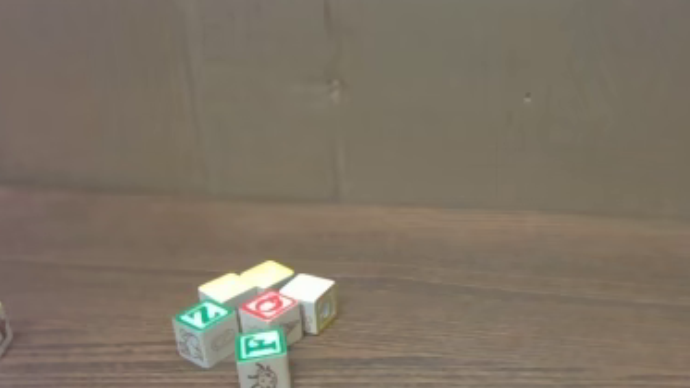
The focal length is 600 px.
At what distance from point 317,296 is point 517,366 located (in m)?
0.147

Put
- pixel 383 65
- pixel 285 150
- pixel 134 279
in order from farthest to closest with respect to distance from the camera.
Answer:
pixel 285 150 → pixel 383 65 → pixel 134 279

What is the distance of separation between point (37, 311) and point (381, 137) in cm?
33.5

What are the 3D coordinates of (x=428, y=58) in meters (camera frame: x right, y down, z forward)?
(0.081, -0.130, 0.579)

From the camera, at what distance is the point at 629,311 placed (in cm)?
43.3

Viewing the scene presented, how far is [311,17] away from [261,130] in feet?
0.424

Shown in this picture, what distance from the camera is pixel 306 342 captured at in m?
0.429

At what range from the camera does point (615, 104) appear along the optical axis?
55.0cm

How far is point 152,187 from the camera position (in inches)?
28.03

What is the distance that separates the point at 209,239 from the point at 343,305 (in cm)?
18.2

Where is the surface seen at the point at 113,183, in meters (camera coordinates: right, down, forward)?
(-0.256, -0.010, 0.725)

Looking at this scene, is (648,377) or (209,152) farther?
(209,152)

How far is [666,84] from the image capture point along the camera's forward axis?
1.739 feet

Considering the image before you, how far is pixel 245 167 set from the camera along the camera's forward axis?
2.207ft

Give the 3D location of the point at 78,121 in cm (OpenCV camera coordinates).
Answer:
(-28.3, -7.7, 70.3)

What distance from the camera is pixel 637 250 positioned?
1.706ft

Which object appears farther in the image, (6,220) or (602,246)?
(6,220)

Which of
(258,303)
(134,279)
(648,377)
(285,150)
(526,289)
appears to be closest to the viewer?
(648,377)

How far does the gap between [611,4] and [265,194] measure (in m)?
0.400

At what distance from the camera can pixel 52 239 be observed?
0.613 m

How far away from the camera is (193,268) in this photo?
54.4cm

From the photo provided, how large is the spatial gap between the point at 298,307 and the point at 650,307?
0.880 ft
